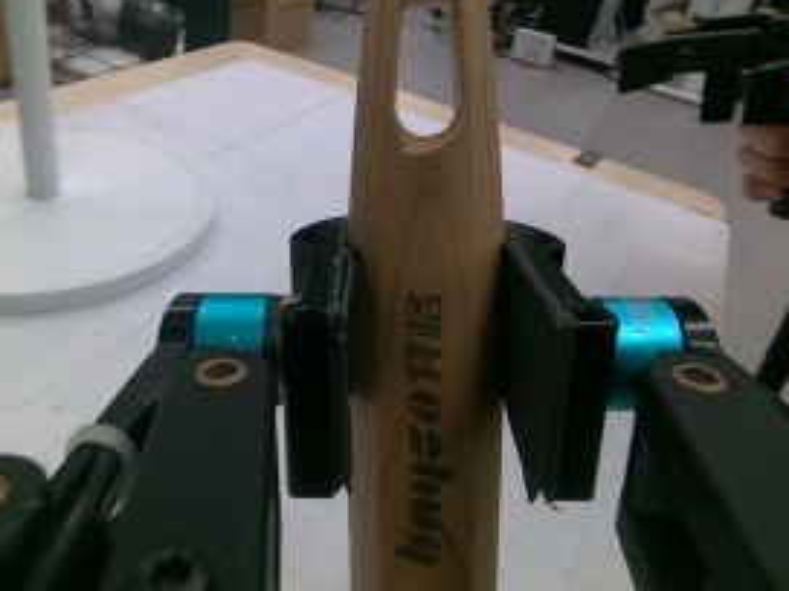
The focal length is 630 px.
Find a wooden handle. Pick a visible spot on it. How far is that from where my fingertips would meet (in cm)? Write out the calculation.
Where the fingertips would meet: at (413, 284), depth ~ 11.4 cm
Wooden handle: at (427, 256), depth ~ 7.9 cm
Ahead = object depth - fingertip depth = 7.9 - 11.4 = -3.5 cm
Right of the fingertips ~ -0.1 cm
Down from the fingertips ~ -0.6 cm
Distance = sqrt(ahead**2 + right**2 + down**2) = sqrt((-3.5)**2 + (-0.1)**2 + (-0.6)**2) = 3.6 cm
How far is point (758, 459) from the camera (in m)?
0.055
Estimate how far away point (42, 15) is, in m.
0.336
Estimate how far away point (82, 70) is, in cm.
219.0
